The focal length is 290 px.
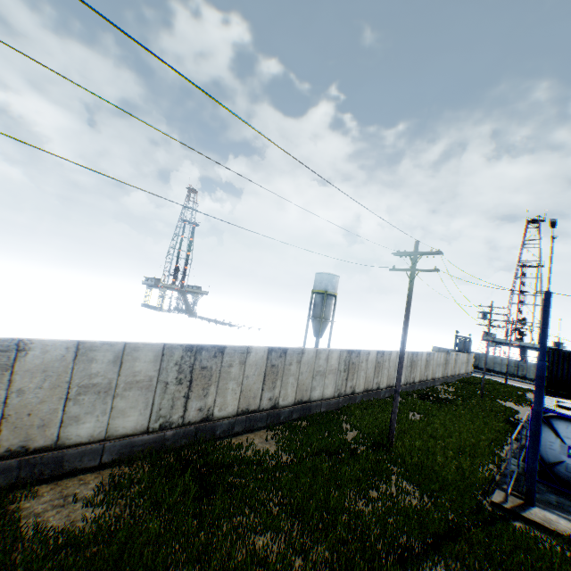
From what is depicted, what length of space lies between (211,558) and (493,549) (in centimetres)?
731

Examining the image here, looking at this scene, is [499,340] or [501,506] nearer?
[501,506]

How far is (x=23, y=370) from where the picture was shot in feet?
23.6

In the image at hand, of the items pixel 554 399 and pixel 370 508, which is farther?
pixel 554 399

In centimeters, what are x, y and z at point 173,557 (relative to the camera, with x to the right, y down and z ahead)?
(-235, 569, 598)

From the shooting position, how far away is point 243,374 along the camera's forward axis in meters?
12.2

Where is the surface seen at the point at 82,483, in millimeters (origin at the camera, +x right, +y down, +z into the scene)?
(-5599, 5451, 7875)

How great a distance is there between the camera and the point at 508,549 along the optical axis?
7719 mm

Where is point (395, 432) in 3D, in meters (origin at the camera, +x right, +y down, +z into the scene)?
(5.63, 7.50, 14.59)

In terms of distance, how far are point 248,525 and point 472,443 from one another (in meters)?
13.7

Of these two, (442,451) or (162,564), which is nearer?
(162,564)

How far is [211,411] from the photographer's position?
11195 mm

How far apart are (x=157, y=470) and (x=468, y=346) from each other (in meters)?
63.1

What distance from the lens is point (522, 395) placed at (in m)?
34.4

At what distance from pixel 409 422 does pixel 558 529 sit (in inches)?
295

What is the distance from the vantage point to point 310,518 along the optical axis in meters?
7.52

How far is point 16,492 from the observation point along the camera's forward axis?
6.78 m

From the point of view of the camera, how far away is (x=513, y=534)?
8391 millimetres

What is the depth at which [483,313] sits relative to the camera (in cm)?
2880

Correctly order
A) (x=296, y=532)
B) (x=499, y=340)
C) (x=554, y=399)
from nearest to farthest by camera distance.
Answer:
(x=296, y=532) → (x=554, y=399) → (x=499, y=340)

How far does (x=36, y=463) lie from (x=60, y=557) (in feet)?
10.1

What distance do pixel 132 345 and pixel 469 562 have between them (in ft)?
34.7

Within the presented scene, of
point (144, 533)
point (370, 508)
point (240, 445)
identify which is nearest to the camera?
point (144, 533)
